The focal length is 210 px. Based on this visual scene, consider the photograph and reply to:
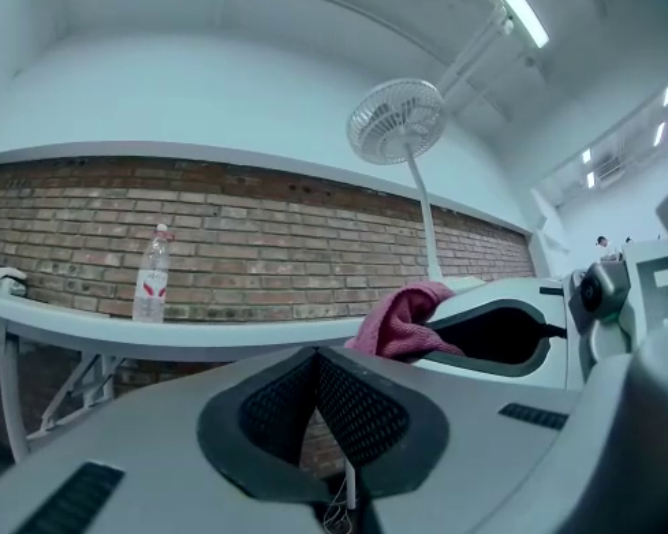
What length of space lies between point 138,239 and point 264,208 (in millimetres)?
531

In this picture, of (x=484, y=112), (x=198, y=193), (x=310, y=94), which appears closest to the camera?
(x=198, y=193)

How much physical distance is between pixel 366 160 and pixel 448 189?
55.34 inches

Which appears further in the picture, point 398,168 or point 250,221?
point 398,168

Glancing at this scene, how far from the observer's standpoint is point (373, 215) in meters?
1.12

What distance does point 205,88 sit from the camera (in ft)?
2.41

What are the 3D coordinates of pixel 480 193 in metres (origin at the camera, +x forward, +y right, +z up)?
(1.655, 1.368, 0.656)

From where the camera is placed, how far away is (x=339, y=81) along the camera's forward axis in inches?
49.70

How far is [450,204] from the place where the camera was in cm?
137.3

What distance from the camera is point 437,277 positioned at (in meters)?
0.23

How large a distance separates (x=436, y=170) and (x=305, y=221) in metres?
1.14

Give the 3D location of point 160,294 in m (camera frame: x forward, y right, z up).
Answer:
(0.477, -0.496, -0.088)

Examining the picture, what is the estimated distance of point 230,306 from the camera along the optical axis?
26.83 inches

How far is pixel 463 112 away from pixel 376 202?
2.58m

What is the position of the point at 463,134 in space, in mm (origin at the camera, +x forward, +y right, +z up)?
(2099, 1671, 1619)

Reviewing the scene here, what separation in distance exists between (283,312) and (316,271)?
22.3cm

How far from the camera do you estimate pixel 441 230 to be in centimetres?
139.1

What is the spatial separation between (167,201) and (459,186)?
192.9 cm

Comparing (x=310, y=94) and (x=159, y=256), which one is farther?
(x=310, y=94)

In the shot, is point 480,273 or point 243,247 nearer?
point 243,247

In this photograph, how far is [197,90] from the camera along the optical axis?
708mm

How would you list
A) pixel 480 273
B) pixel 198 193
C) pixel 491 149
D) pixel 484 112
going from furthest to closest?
1. pixel 491 149
2. pixel 484 112
3. pixel 480 273
4. pixel 198 193

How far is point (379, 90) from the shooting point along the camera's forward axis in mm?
202
